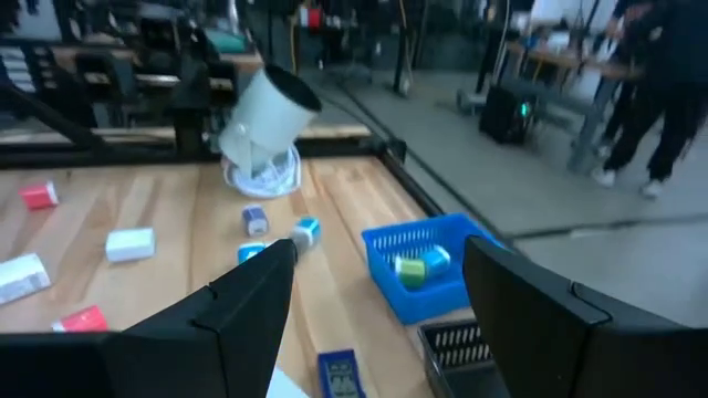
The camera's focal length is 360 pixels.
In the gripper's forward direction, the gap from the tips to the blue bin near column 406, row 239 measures 12 in.
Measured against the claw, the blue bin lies right.
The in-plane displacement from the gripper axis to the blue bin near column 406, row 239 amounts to 2 in right and 6 in down.
